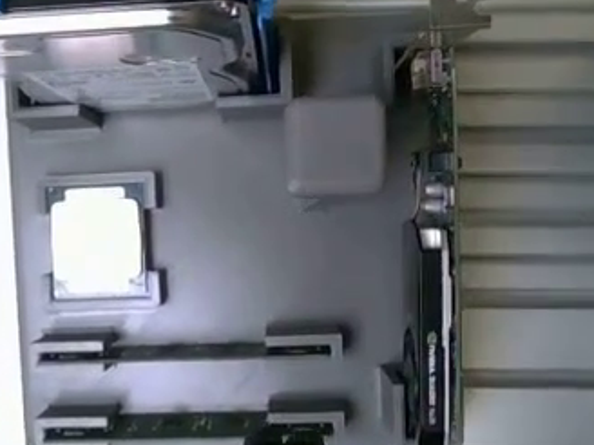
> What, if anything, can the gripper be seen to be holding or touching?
The gripper cannot be seen to be holding anything.
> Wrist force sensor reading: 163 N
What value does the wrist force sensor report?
163 N
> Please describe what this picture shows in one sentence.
The picture shows several computer components, including a hard drive, a square processor chip, memory modules and a graphics card, arranged in grey holders on a grey surface beside a ridged, light-coloured area.
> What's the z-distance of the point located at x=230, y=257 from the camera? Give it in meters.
0.344 metres
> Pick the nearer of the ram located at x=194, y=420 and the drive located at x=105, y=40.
the drive
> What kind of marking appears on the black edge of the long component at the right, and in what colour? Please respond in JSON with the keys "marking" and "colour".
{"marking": "lettering", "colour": "white"}
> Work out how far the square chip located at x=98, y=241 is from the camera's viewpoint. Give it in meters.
0.331 metres
